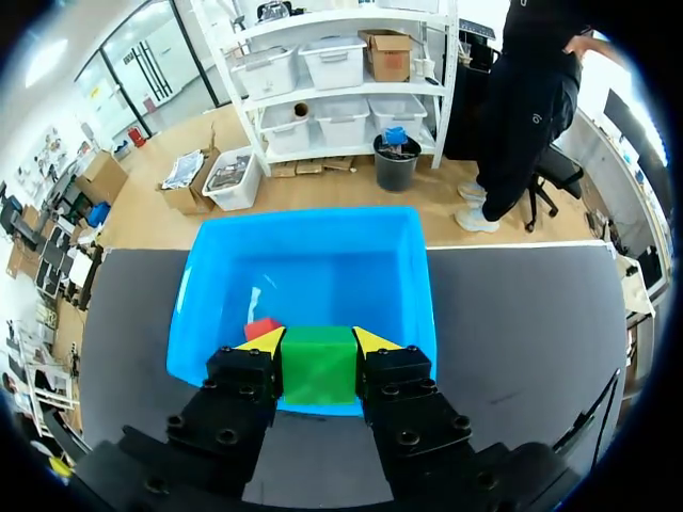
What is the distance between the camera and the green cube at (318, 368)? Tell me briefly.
It's about 3.5 in away.
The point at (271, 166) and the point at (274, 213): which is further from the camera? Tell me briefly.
That would be the point at (271, 166).
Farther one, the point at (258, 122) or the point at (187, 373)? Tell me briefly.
That would be the point at (258, 122).
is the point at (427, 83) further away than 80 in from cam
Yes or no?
No.
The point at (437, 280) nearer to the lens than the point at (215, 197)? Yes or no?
Yes.
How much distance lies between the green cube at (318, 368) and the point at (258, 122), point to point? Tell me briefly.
~56.0 in
